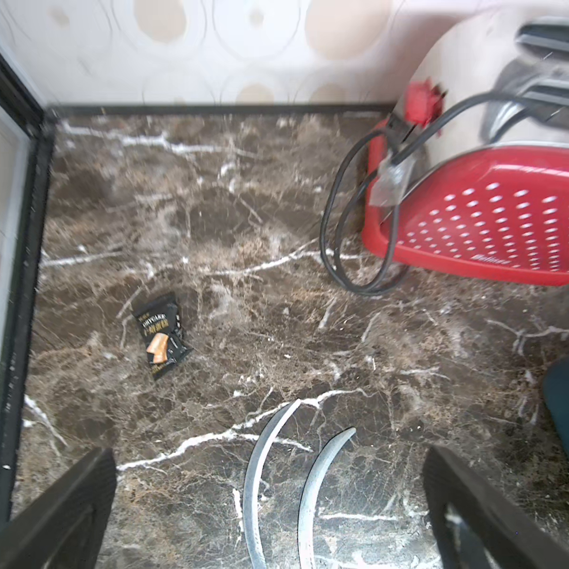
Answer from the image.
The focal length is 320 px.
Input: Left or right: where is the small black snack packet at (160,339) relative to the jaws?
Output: left
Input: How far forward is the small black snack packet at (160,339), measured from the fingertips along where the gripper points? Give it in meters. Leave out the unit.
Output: 0.23
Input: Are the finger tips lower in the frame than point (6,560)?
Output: no
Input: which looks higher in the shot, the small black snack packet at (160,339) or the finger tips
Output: the small black snack packet at (160,339)
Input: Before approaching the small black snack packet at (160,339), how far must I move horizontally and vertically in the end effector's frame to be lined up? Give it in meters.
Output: 0.12 to the left, 0.12 down
